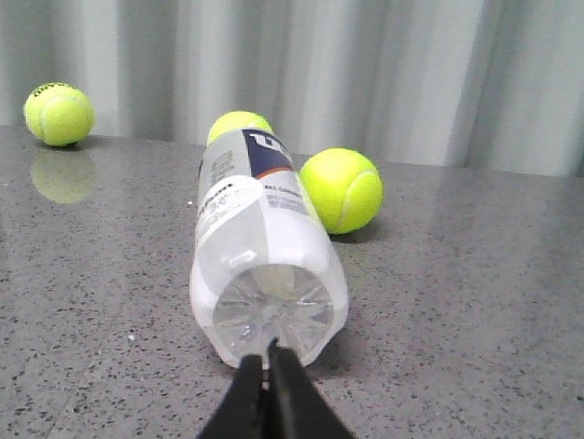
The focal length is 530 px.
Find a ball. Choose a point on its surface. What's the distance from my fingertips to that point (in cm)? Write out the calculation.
Where the fingertips would meet: at (273, 391), depth ~ 11.7 cm
Ball: at (58, 111), depth ~ 53.7 cm
Ahead = object depth - fingertip depth = 53.7 - 11.7 = 42.0 cm
Right of the fingertips ~ -20.5 cm
Down from the fingertips ~ -16.6 cm
Distance = sqrt(ahead**2 + right**2 + down**2) = sqrt(42.0**2 + (-20.5)**2 + (-16.6)**2) = 49.6 cm
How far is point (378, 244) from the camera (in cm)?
40.1
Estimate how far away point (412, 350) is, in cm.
27.7
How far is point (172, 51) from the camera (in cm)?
61.6
